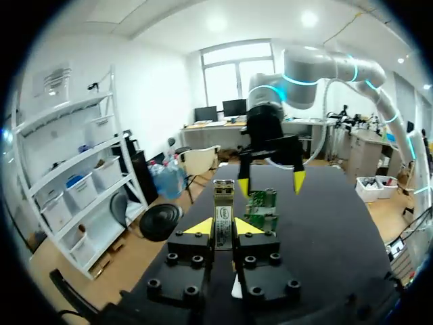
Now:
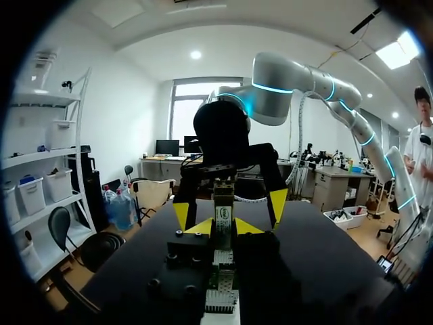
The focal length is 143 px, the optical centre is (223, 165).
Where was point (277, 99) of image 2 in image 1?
[305, 89]
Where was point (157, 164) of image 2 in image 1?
[199, 131]
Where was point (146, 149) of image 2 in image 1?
[185, 119]
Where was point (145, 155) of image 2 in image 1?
[185, 125]
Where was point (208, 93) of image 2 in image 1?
[237, 57]
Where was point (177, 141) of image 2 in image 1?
[215, 107]
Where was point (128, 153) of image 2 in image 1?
[169, 126]
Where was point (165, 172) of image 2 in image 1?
[207, 137]
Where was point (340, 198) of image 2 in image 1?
[373, 165]
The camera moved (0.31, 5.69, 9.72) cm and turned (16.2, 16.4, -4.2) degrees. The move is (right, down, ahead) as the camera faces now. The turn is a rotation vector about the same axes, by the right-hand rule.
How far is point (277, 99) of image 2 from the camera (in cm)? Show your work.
Match in image 1: (305, 89)
Lens distortion: too large to triangulate
Depth by eye: about 26.2 cm
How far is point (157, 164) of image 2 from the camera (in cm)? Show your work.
Match in image 1: (199, 131)
Lens distortion: small
Corrected for the turn = (199, 131) rotated by (-16.2, -16.4, 4.2) degrees = (156, 168)
Parallax in y = 168 - 164 = 4 px, too small to triangulate
Depth by eye: about 306.4 cm
